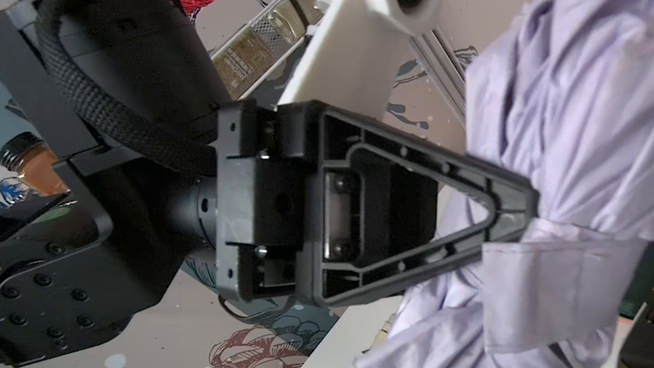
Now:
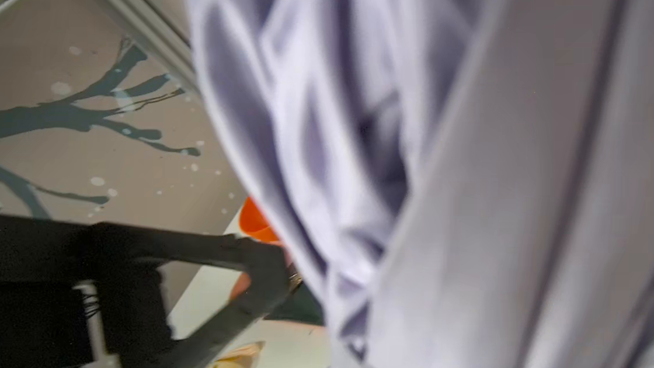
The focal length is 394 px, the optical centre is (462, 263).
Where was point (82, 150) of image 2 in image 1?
hidden
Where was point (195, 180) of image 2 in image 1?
hidden
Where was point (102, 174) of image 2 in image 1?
hidden
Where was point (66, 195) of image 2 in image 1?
hidden
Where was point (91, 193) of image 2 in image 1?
hidden
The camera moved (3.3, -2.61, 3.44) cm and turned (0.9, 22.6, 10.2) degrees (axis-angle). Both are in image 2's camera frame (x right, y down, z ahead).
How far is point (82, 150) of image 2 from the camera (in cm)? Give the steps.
Match in image 1: hidden, so can't triangulate
Depth ≈ 53.8 cm
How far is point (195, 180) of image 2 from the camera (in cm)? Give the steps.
Match in image 1: hidden, so can't triangulate
Depth ≈ 65.6 cm
